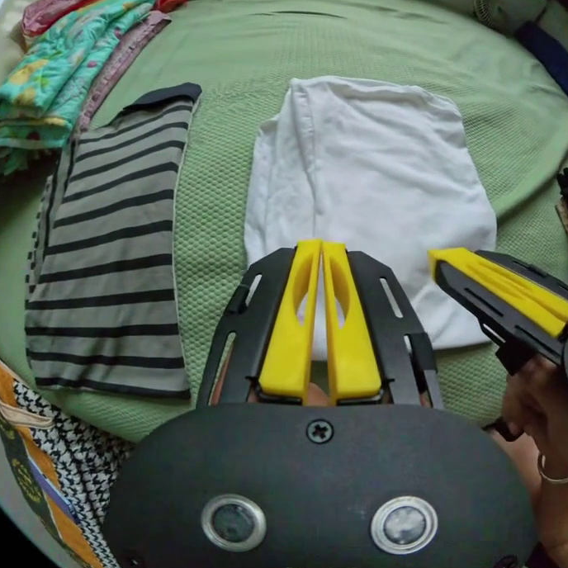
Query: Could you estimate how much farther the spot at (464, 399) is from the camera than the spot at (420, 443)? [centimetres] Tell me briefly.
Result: The spot at (464, 399) sits 17.6 cm further back.
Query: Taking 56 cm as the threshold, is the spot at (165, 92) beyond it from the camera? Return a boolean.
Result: false
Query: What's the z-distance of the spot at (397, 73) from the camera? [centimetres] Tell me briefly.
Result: It's roughly 28.8 cm from the lens.
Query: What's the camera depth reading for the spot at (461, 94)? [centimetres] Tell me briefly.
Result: 27.3 cm or so.
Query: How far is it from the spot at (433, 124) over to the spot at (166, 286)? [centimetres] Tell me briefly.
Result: Around 43.9 cm, point to point.
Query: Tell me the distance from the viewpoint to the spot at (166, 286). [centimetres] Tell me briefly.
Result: I'd say 24.2 cm.
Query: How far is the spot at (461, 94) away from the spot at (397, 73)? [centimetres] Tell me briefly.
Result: That's roughly 15.2 cm.
